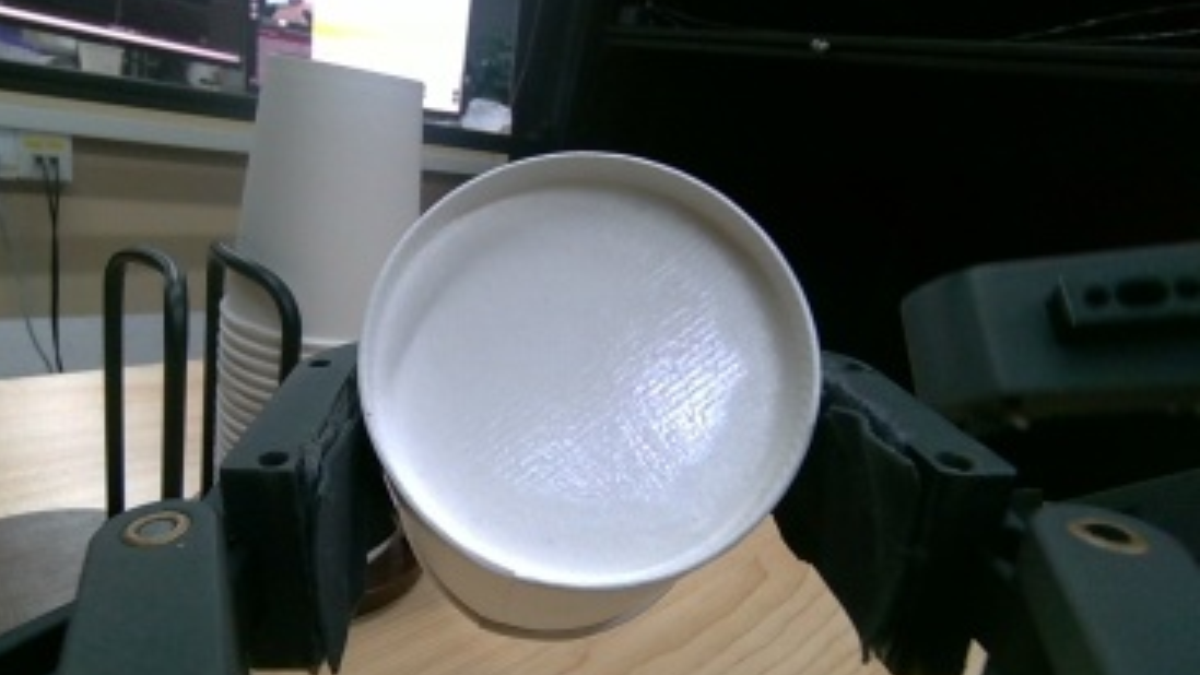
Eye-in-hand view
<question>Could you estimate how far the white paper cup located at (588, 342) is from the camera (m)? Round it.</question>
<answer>0.10 m</answer>
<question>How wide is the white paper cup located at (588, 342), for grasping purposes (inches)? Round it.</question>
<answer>2 in</answer>
